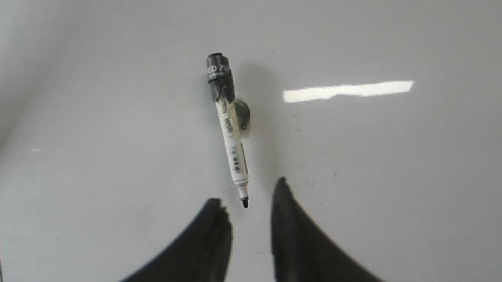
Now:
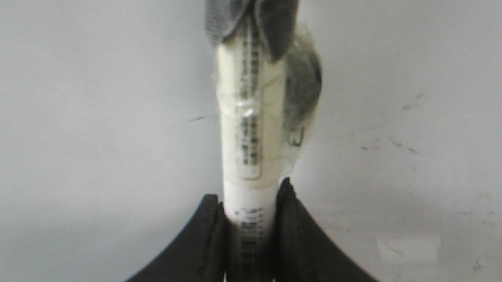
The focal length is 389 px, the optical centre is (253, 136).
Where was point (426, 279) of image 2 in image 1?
[321, 182]
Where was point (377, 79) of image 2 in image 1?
[285, 106]
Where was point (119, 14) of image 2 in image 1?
[203, 94]
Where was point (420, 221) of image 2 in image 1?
[312, 157]
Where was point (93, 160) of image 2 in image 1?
[193, 145]
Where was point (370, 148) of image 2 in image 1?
[288, 130]
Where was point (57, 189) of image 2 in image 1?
[179, 158]
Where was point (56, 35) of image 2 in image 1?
[183, 102]
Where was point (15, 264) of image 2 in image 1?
[160, 194]
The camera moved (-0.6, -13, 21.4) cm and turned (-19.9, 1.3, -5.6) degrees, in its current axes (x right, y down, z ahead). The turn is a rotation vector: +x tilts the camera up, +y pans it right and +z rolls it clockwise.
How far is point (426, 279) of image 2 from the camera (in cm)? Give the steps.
In image 1: (321, 182)
Lens distortion: small
Without the rotation = (321, 182) rotated by (19.9, -1.3, 5.6) degrees = (315, 52)
Disparity in y = 52 - 279 = -227 px
Pixels from centre = 52 - 136 = -84 px
Depth = (focal length * move down - pixels from centre * move ahead) / disparity = (389 * (-13) - (-84) * 21.4) / (-227) = (-5057 - (-1797.6)) / (-227) = -3259.4 / (-227) = 14.4 cm
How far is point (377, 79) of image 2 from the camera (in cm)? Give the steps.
In image 1: (285, 106)
Lens distortion: small
Without the rotation = (285, 106) rotated by (19.9, -1.3, 5.6) degrees = (289, -36)
Disparity in y = -36 - 79 = -115 px
Pixels from centre = -36 - 136 = -172 px
Depth = (focal length * move down - pixels from centre * move ahead) / disparity = (389 * (-13) - (-172) * 21.4) / (-115) = (-5057 - (-3680.8)) / (-115) = -1376.2 / (-115) = 12.0 cm
